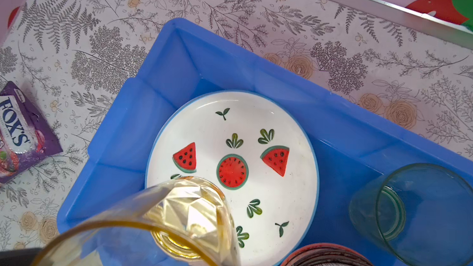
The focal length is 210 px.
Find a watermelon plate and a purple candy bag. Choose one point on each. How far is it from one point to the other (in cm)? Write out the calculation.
Watermelon plate: at (285, 207), depth ≈ 24.8 cm
Purple candy bag: at (4, 141), depth ≈ 31.9 cm
Gap in the image plane ≈ 41.2 cm
Depth gap = 31.9 - 24.8 = 7.1 cm
Distance = √(gap in the image plane² + depth gap²) = √(41.2² + 7.1²) = 41.8 cm
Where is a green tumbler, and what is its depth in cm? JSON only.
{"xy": [416, 217], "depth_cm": 25.5}
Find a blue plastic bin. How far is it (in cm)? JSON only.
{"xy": [123, 134], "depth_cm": 23.2}
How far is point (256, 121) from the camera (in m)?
0.267
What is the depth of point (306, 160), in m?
0.244
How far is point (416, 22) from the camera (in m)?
0.304
